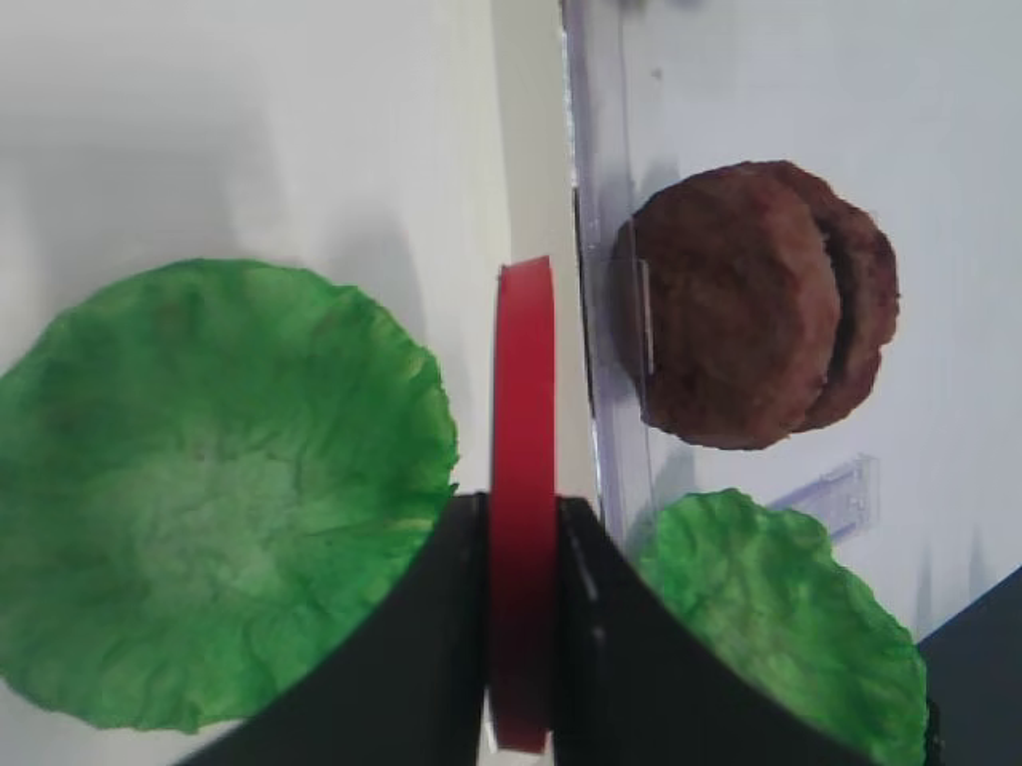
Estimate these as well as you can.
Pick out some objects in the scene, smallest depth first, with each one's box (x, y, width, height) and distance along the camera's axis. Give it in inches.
- green lettuce leaf: [0, 260, 457, 471], 7.4 in
- brown meat patty: [749, 161, 150, 270], 8.5 in
- brown meat patty: [616, 166, 224, 284], 8.7 in
- green lettuce leaf: [639, 490, 289, 276], 10.9 in
- clear plastic container: [565, 0, 457, 637], 14.9 in

